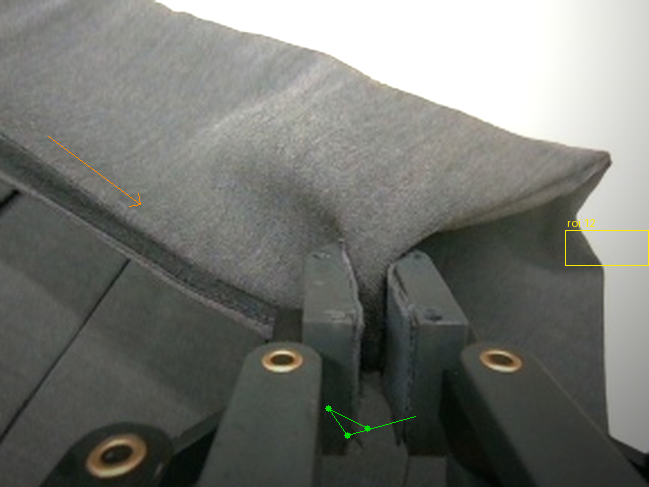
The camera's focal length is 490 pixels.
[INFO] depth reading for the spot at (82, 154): 173 millimeters
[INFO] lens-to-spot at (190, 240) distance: 155 millimeters
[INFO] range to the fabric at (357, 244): 124 millimeters
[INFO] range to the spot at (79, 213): 169 millimeters
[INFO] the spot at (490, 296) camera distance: 169 millimeters
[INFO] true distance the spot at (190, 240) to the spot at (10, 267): 74 millimeters
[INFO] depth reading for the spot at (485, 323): 163 millimeters
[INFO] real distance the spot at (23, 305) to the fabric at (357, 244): 122 millimeters
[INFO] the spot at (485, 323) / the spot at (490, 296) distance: 11 millimeters
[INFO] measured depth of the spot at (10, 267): 174 millimeters
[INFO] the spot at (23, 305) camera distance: 167 millimeters
